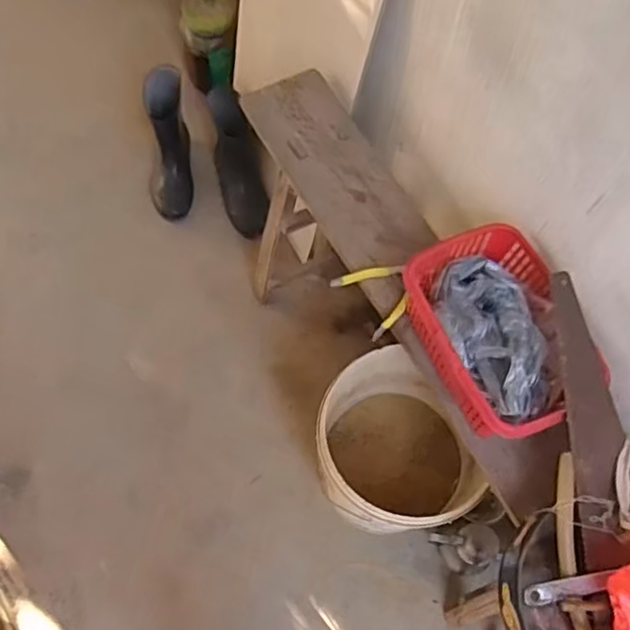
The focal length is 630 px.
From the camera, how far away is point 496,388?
821mm

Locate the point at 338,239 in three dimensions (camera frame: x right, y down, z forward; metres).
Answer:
(0.035, -0.109, 1.038)

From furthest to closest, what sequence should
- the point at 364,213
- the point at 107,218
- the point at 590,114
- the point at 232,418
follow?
the point at 107,218 → the point at 232,418 → the point at 364,213 → the point at 590,114

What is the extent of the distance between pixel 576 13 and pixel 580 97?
3.17 inches

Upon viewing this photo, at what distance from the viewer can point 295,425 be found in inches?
52.48

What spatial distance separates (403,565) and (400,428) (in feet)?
0.93

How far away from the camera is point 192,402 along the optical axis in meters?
1.38

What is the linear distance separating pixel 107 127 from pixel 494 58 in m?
1.05

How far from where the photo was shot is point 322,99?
1.14 m

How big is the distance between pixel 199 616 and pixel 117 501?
0.982ft

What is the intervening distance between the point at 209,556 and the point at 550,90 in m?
0.99

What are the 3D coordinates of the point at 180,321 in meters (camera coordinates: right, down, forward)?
(-0.309, 0.025, 1.457)

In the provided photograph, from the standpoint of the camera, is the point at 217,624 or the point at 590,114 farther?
the point at 217,624

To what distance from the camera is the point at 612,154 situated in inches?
29.50

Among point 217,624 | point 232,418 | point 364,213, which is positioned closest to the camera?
point 364,213

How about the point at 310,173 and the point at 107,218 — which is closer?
the point at 310,173

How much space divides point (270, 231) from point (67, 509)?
71.2 cm

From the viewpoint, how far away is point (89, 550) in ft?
4.01

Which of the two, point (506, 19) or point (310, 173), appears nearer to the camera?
point (506, 19)

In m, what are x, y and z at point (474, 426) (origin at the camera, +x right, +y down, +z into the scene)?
(0.221, 0.160, 0.872)

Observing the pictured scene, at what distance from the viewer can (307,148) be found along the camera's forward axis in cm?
108.4

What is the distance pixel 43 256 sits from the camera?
4.979 ft

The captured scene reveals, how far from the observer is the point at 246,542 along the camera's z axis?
1.24 metres
